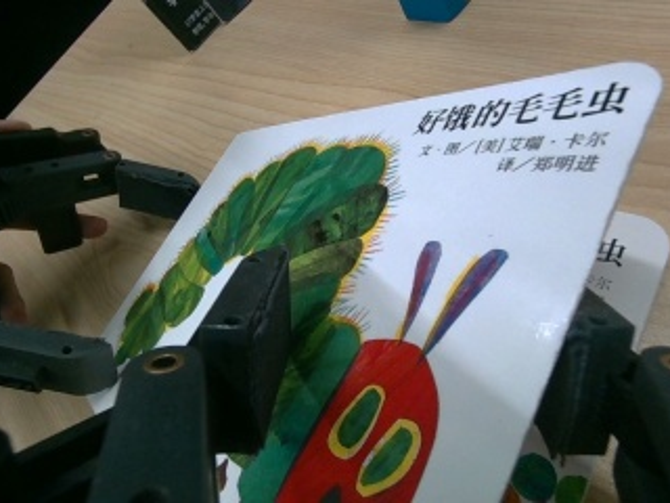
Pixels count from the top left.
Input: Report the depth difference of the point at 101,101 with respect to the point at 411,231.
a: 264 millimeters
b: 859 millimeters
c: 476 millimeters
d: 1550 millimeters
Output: a
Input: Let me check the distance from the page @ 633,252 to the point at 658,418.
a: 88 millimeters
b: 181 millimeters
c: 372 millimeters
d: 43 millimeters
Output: a
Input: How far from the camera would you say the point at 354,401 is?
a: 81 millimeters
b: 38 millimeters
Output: a
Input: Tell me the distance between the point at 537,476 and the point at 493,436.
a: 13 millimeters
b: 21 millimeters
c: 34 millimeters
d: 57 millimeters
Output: d
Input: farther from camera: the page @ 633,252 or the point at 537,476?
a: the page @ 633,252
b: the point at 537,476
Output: a
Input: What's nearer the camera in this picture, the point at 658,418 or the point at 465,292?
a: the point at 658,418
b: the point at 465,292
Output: a
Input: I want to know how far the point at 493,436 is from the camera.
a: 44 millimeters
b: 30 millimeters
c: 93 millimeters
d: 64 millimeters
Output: d
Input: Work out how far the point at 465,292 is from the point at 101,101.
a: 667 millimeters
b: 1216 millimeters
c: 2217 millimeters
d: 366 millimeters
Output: d
